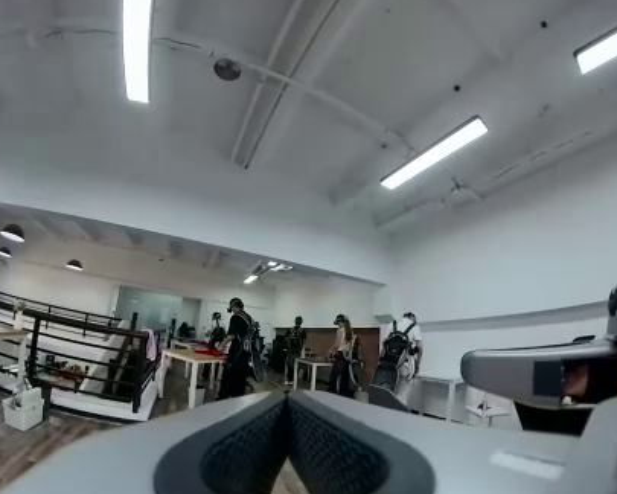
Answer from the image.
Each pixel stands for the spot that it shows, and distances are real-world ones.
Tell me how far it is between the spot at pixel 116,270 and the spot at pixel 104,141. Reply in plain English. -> Estimated: 3.41 m.
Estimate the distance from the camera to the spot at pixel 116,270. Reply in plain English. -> Depth: 4.40 m.
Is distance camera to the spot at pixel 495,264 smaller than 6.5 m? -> Yes
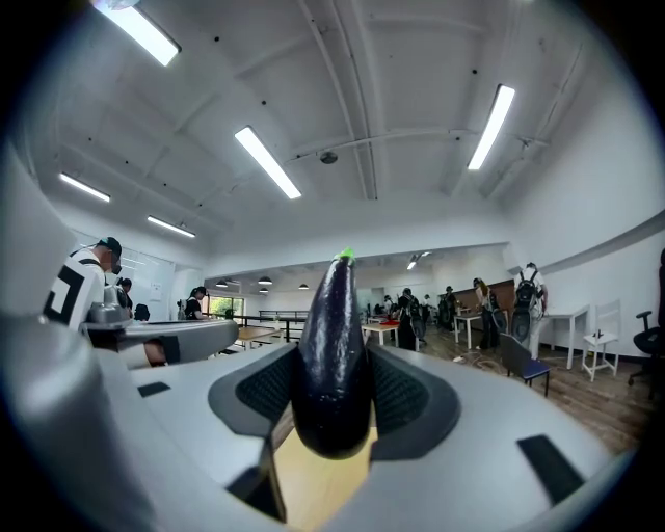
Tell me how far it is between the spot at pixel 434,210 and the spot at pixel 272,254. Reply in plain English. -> Estimated: 3.79 m.
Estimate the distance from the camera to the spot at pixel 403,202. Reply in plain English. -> Depth: 3.07 m.
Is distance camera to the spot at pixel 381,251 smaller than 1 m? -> No
